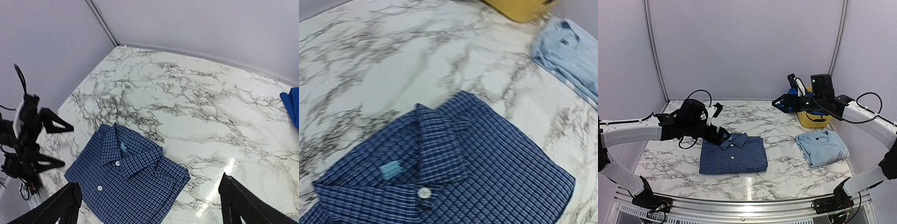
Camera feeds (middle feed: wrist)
1. How far away does the check shirt at <452, 198> sit from the point where this was shot? Tell me briefly.
Around 0.214 m.
2. Find how much deeper pixel <356, 67> is than pixel <313, 111> in this image. Tell me briefly.
That's about 0.052 m.
3. Looking at this photo, would you say pixel <443, 15> is nearer to the camera than pixel <300, 128>? (yes/no)
No
4. Distance between pixel <300, 128> and pixel <426, 85> please
Tell me briefly.
I'd say 0.199 m.
5. In this photo, does pixel <426, 85> lie less than 0.5 m from the point the shot was taken from? (yes/no)
Yes
